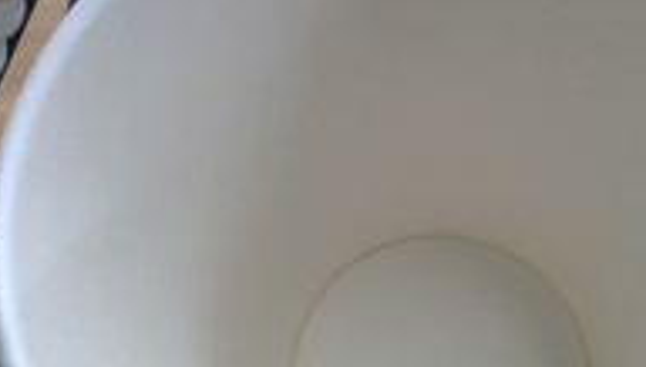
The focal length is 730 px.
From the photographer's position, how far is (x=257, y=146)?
100mm

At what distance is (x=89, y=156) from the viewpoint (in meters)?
0.08

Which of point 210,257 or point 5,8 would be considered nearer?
point 210,257

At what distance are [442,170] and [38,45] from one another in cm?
31.8

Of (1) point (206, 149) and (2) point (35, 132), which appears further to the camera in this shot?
(1) point (206, 149)

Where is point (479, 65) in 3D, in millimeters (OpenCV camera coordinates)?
(21, -16, 99)

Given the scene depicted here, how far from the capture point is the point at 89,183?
8.1 centimetres

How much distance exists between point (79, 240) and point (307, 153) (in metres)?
0.04

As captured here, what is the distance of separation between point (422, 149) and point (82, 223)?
0.05 metres

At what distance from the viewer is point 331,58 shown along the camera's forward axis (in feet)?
0.32

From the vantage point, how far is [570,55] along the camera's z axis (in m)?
0.09

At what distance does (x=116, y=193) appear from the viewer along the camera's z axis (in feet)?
0.28

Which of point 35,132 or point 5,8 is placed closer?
point 35,132

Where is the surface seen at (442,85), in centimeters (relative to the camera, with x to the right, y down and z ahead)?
(1.7, -1.4, 10.1)

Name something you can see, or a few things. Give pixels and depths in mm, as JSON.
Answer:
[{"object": "cup", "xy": [435, 196], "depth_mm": 115}]

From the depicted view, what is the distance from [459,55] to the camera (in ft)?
0.32

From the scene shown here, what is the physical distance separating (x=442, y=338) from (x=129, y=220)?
5.6 cm

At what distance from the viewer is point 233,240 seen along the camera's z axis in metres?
0.10
